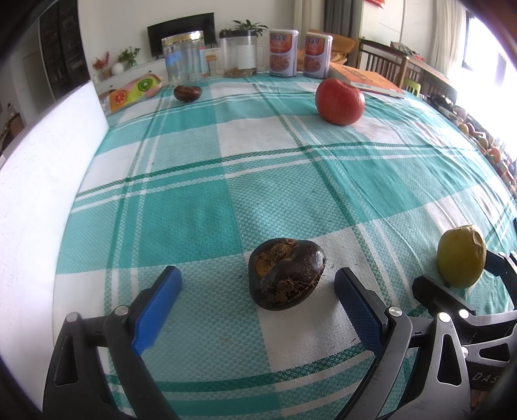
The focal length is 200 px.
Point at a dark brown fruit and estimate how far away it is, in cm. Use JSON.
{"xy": [285, 274], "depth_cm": 8.7}
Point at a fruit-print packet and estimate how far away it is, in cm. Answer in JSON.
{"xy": [134, 90], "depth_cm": 29.5}
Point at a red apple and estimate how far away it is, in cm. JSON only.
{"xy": [338, 101], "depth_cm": 19.7}
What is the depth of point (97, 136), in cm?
21.3
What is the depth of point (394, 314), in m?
0.06
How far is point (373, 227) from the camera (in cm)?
13.2
